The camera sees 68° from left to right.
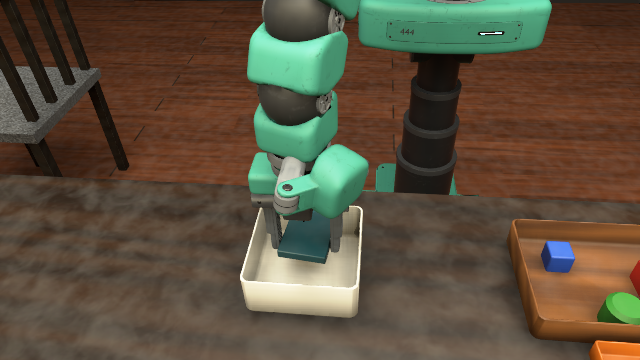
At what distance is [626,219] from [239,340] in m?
0.57

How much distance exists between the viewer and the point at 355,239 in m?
0.68

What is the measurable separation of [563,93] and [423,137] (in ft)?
5.27

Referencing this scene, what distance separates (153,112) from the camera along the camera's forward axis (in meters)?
2.42

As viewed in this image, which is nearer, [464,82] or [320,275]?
[320,275]

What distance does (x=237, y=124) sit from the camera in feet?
7.58

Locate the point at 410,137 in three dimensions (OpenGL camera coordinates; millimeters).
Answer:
(233, 109, -1233)

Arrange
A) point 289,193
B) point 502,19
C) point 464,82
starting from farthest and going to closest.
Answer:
point 464,82
point 502,19
point 289,193

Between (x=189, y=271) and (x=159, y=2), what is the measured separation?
3493 millimetres

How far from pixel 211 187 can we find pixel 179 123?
165.7 centimetres

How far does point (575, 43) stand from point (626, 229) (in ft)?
8.70

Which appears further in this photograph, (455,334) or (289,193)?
(455,334)

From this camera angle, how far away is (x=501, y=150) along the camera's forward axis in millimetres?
2085

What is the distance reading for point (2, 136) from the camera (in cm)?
148.2

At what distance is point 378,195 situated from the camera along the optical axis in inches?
29.71

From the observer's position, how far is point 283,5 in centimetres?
41.3

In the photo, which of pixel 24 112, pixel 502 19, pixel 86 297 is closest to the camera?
pixel 86 297

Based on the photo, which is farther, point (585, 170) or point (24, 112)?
point (585, 170)

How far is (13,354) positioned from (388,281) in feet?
1.51

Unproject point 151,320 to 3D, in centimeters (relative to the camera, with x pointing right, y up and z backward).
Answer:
(-20.8, -17.4, -59.2)

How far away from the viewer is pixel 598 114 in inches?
89.60

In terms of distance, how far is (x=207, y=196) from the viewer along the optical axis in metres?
0.77

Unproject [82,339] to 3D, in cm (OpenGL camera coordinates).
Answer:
(-28.5, -19.1, -57.5)
